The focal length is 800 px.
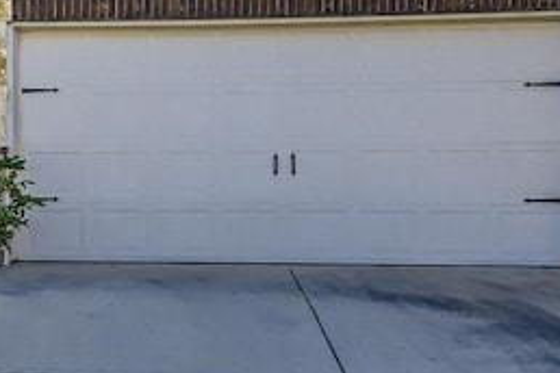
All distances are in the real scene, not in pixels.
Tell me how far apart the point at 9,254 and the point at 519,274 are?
500 cm

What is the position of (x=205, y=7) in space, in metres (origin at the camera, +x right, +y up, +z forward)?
(-0.74, 1.80, 7.91)

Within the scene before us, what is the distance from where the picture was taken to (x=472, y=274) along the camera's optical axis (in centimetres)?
822

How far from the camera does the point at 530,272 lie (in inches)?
331

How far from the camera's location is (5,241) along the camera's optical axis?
7.57 m

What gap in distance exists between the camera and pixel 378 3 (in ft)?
26.5

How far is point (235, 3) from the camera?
26.1ft

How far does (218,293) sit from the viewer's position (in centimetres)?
695

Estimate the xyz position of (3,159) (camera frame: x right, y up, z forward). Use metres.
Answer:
(-2.66, 0.24, 7.41)

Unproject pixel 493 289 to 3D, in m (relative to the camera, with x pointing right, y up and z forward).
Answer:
(1.80, -0.86, 7.56)

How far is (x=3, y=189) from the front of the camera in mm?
7477

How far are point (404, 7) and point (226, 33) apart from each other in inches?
69.6

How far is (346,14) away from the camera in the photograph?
8.07m

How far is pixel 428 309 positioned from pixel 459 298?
1.78ft

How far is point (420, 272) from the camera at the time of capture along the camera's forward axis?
8.24 metres
